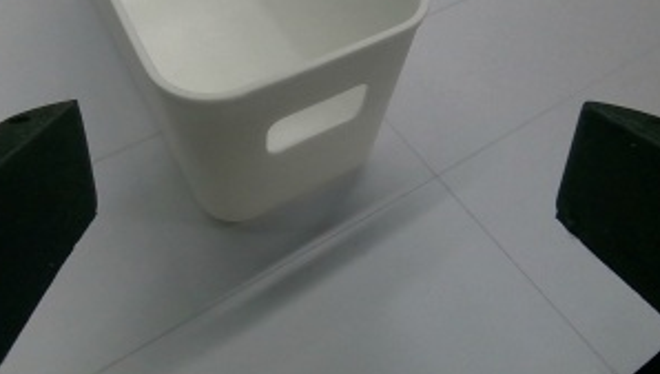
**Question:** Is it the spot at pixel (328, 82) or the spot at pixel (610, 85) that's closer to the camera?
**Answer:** the spot at pixel (328, 82)

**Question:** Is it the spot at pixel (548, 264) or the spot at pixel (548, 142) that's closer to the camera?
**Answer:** the spot at pixel (548, 264)

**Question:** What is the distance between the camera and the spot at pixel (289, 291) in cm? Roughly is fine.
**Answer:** roughly 20 centimeters

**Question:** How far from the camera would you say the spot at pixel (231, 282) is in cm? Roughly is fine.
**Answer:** roughly 20 centimeters

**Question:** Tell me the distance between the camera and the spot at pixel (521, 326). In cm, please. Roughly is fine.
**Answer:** roughly 20 centimeters

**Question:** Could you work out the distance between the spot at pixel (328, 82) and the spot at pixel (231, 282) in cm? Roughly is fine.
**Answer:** roughly 10 centimeters

